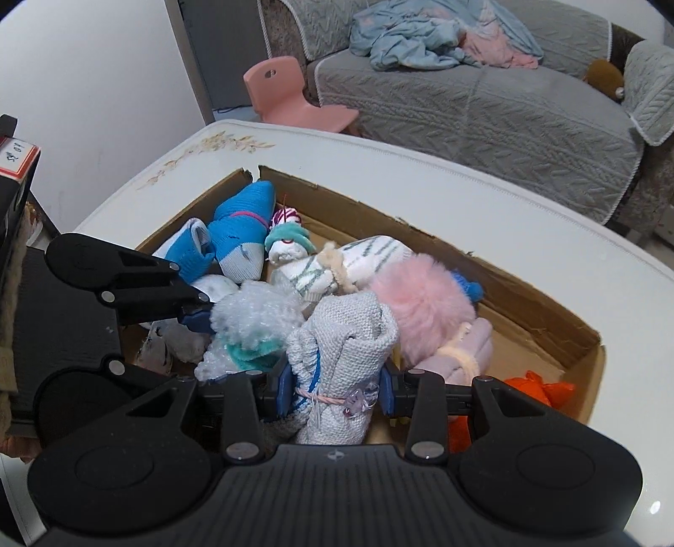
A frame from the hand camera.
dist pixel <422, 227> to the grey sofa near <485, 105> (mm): 679
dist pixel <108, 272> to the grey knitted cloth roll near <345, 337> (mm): 111
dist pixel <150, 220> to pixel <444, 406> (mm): 356
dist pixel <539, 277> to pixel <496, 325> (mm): 67
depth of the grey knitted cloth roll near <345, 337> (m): 0.11
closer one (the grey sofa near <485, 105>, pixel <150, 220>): pixel <150, 220>
